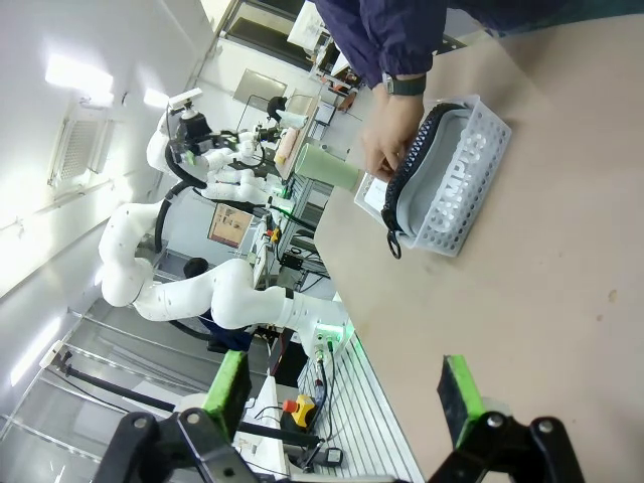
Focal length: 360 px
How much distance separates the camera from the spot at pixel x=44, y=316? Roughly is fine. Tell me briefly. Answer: Depth: 250 centimeters.
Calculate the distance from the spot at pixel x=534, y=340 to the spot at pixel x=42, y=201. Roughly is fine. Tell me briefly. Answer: My estimate is 291 centimeters.
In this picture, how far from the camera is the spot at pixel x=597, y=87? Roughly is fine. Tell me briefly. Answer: Looks like 29 centimeters.
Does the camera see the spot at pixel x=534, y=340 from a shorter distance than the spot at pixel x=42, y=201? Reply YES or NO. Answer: YES
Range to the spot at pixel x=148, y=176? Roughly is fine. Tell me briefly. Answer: The depth is 448 centimeters.
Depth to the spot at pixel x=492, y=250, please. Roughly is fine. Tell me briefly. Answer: Approximately 40 centimeters.
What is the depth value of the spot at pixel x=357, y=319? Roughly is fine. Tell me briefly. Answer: 68 centimeters from the camera.
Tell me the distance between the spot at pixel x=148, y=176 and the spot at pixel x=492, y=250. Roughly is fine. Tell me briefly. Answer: They're about 492 centimeters apart.
